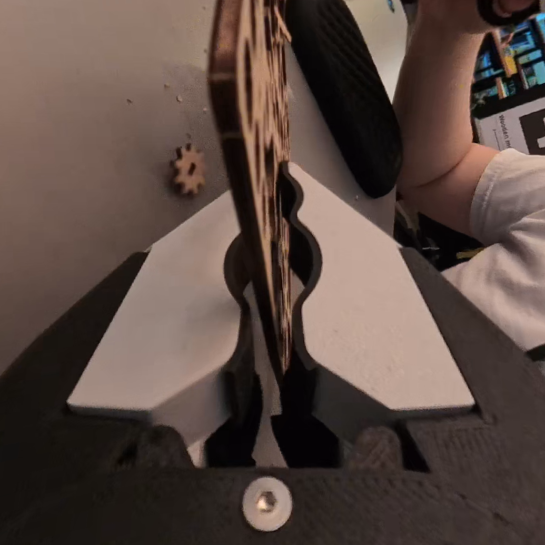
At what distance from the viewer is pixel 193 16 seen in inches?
8.19

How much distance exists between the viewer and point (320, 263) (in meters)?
0.092

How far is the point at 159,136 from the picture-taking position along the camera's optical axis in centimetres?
17.8

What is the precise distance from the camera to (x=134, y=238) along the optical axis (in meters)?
0.161

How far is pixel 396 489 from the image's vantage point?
56 millimetres

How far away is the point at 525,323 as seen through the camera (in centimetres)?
34.0

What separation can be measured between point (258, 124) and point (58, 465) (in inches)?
2.24

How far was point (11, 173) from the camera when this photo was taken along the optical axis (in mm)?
128

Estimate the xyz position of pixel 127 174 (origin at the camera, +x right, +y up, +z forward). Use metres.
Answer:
(-0.056, 0.040, 0.162)

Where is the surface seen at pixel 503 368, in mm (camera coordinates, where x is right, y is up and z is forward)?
(38, -15, 72)

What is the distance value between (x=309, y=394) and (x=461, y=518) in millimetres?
29

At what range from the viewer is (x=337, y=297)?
0.085 m

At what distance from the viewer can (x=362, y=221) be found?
104 mm

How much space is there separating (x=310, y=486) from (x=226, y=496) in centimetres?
1.0

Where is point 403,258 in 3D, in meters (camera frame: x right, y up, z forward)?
(0.029, 0.004, 0.094)
